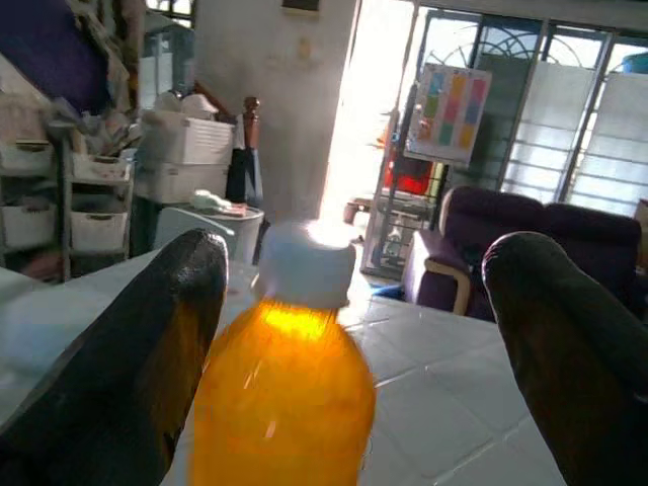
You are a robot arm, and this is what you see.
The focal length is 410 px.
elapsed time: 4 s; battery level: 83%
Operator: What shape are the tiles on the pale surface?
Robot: The tiles look square.
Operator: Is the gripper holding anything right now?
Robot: It doesn't appear to be holding anything yet, as its two fingers are open on either side of a bottle.
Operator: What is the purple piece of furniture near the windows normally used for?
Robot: It is a sofa, normally used for sitting and relaxing.
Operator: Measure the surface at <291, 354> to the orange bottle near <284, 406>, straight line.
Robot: Around 12 mm.
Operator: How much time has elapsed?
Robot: 4 seconds
